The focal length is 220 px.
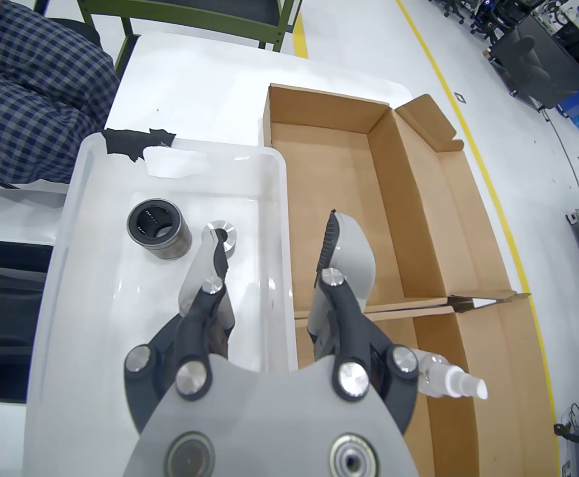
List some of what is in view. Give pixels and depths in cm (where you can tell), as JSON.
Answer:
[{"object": "silver bushing", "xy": [221, 236]}, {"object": "small spray bottle", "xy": [448, 384], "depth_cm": 17.7}, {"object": "black bearing", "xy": [158, 228], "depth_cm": 26.3}]

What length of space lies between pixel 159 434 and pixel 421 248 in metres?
0.341

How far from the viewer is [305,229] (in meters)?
0.323

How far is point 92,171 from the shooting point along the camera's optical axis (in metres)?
0.207

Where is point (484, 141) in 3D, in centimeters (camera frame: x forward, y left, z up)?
(170.2, -170.8, 77.0)

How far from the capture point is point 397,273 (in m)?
0.333

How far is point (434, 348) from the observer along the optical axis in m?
0.281

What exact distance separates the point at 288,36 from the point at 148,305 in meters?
1.917

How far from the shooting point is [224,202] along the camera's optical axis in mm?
310

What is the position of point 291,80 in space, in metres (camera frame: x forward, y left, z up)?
(0.419, -0.015, 0.301)

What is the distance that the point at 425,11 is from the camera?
2.428m

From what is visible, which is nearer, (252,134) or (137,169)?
(137,169)

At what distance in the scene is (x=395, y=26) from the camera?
6.527ft

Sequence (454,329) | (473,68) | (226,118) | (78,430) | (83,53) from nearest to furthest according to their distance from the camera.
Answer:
(78,430), (454,329), (226,118), (83,53), (473,68)

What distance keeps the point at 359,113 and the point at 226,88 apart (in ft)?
0.788

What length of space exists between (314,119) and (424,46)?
2735 millimetres

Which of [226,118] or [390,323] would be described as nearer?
[390,323]

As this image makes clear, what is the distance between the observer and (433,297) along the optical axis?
0.277m
